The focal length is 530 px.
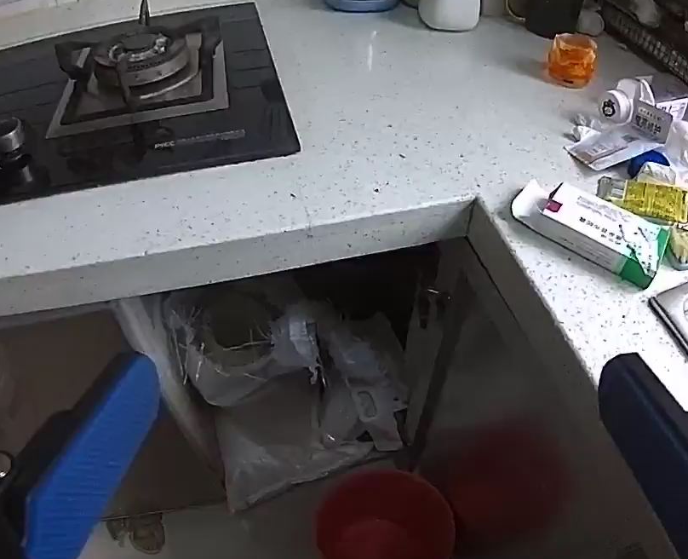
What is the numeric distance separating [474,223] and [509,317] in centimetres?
8.5

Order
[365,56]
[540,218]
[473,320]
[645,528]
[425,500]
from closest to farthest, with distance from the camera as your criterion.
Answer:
[645,528]
[540,218]
[473,320]
[365,56]
[425,500]

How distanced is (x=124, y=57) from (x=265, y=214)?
0.894 ft

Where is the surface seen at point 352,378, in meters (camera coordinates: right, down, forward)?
(0.012, 0.145, 0.748)

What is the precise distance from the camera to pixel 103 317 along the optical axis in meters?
0.447

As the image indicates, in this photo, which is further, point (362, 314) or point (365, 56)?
point (362, 314)

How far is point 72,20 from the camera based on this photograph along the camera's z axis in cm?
64.8

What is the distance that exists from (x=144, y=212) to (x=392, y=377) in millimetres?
512

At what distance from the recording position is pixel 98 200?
408 millimetres

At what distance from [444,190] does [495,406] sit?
8.88 inches

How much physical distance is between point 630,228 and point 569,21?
439 mm

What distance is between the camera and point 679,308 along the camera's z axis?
0.330 meters

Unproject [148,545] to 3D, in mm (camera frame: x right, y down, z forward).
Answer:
(-378, 527, 867)

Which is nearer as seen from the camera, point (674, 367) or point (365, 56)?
point (674, 367)

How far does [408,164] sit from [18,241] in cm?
34.7

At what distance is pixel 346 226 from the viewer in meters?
0.405

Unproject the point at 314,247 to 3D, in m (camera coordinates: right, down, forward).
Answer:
(-0.023, -0.025, 0.412)

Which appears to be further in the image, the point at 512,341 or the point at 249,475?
the point at 249,475

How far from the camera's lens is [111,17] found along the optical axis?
661 mm

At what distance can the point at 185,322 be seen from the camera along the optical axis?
0.596 meters

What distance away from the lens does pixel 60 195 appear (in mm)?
411

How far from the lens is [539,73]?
577 mm

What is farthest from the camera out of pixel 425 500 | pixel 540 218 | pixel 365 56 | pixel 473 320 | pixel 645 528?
pixel 425 500
